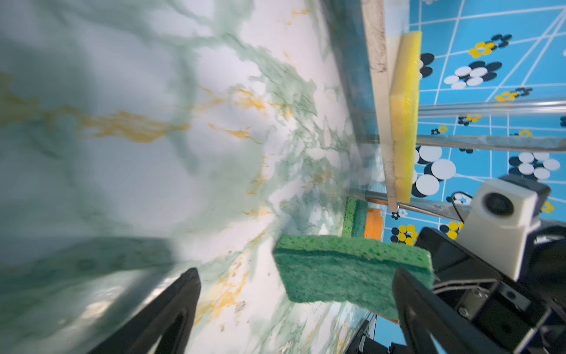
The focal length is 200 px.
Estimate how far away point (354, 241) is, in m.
0.157
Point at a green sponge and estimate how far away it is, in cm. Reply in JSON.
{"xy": [331, 268], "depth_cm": 15.9}
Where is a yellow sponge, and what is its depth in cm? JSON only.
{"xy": [404, 96], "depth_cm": 20.4}
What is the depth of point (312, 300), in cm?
18.7
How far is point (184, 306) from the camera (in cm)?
8.5
